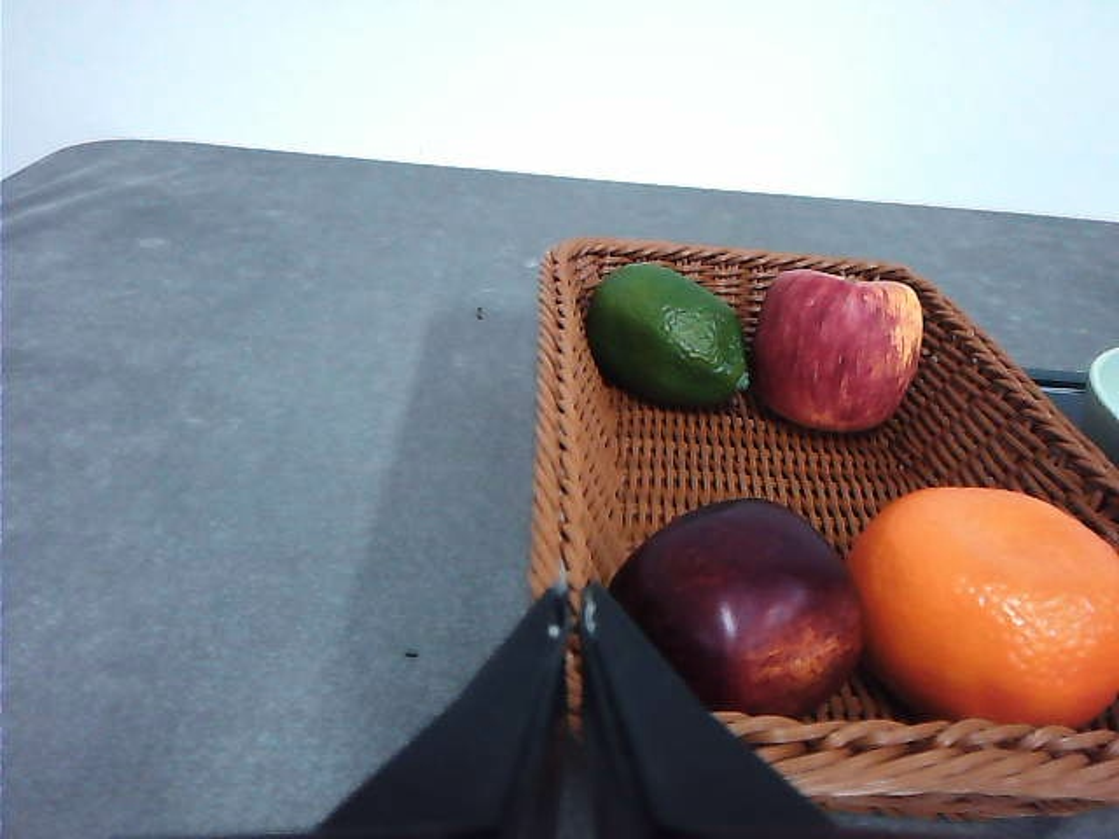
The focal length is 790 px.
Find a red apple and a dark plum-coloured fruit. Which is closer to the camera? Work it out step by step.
Red apple: at (838, 346), depth ~ 33.0 cm
Dark plum-coloured fruit: at (747, 603), depth ~ 19.8 cm
Compare the depths: 19.8 < 33.0
Answer: dark plum-coloured fruit
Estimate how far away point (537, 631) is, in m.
0.107
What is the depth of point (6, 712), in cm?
22.5
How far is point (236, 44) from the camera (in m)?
0.634
